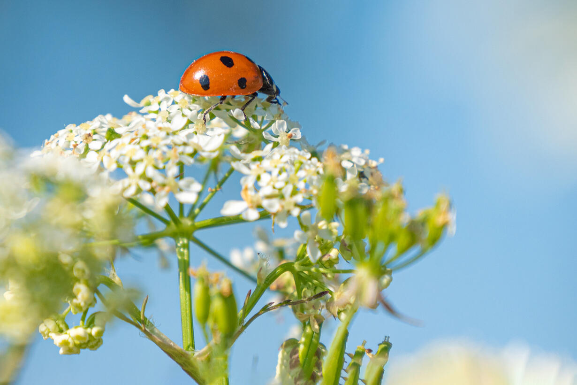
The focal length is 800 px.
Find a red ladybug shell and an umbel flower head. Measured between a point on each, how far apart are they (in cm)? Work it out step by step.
Red ladybug shell: pixel (221, 75), depth ≈ 6.2 cm
Umbel flower head: pixel (163, 142), depth ≈ 5.0 cm
Offset in the image plane ≈ 0.6 cm
Depth offset = 6.2 - 5.0 = 1.2 cm
Distance = sqrt(offset in the image plane^2 + depth offset^2) = sqrt(0.6^2 + 1.2^2) = 1.3 cm
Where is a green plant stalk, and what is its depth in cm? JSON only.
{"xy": [185, 292], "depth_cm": 5.0}
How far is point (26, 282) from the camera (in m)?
0.041
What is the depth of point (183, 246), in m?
0.052
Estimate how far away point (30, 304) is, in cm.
4.1
